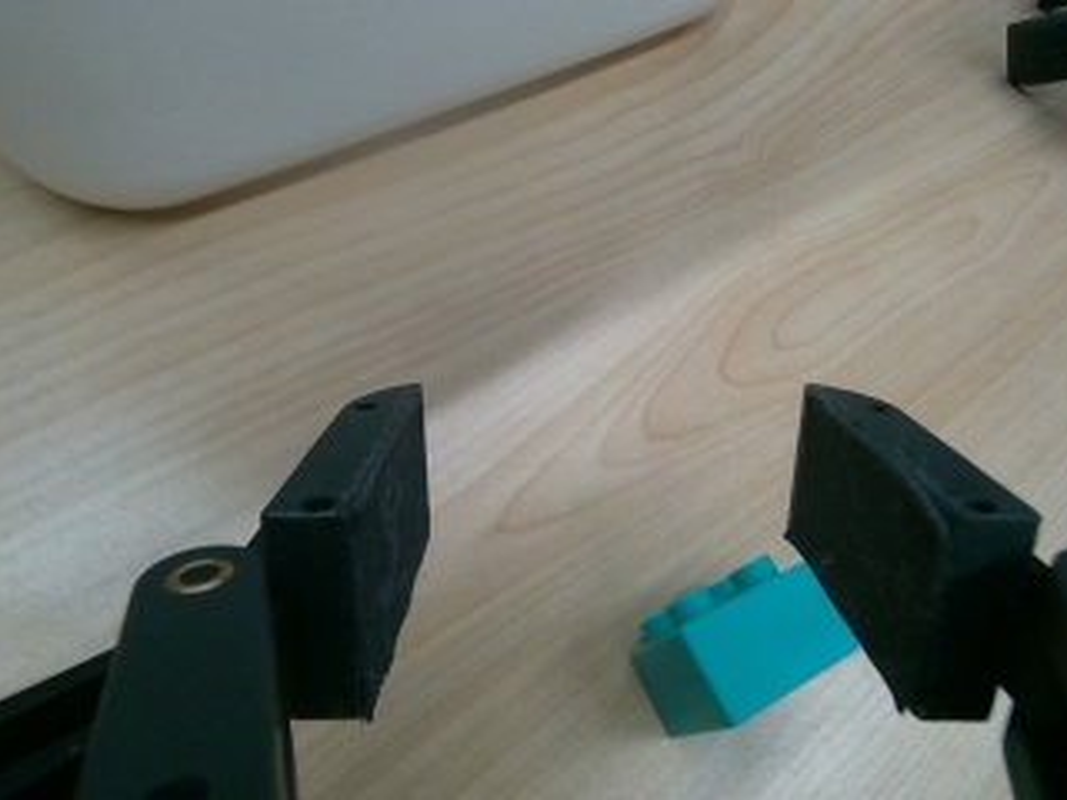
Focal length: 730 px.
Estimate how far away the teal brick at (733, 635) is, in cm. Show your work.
Physical size ~ 2.4 cm
Edge pixels: (707, 586), (772, 706)
Apparent size = sqrt((772 - 707)**2 + (706 - 586)**2) = 136 px
Depth = focal length * physical size / apparent size = 730 * 2.4 / 136 = 12.9 cm
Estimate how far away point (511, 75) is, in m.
0.21
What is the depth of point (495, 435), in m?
0.17
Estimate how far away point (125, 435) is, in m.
0.16
